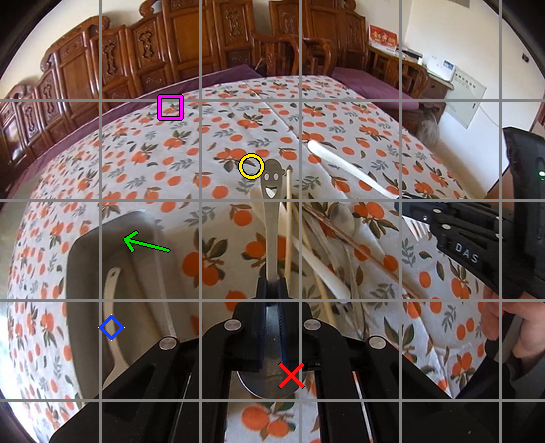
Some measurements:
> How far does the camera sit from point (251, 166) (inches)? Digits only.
11.1
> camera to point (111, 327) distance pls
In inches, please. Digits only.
5.5
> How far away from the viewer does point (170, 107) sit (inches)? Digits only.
16.0
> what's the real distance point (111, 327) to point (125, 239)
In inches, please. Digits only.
3.9
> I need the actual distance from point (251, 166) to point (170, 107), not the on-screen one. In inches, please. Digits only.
13.1
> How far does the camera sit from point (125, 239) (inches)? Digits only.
7.6
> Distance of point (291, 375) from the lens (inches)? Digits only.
3.5
